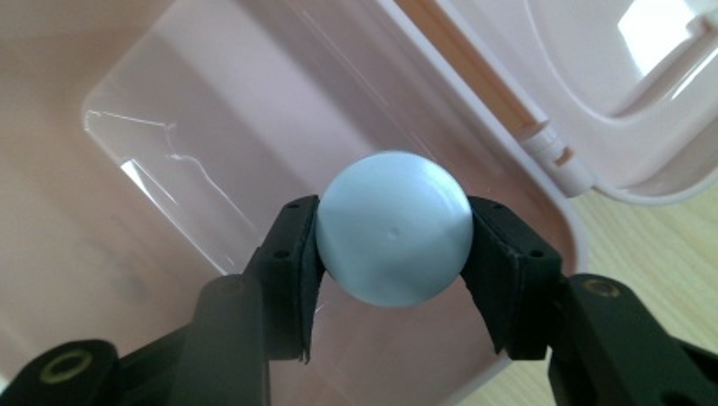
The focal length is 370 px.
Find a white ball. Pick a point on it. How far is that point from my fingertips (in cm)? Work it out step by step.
Where the fingertips would meet: at (387, 224), depth ≈ 11.2 cm
White ball: at (395, 224), depth ≈ 8.8 cm
Ahead = object depth - fingertip depth = 8.8 - 11.2 = -2.4 cm
Right of the fingertips ≈ 0.0 cm
Down from the fingertips ≈ -0.1 cm
Straight-line distance = √(ahead² + right² + down²) = √((-2.4)² + 0.0² + (-0.1)²) = 2.4 cm
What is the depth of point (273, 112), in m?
0.218
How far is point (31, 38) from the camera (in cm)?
18.1
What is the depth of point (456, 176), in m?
0.215
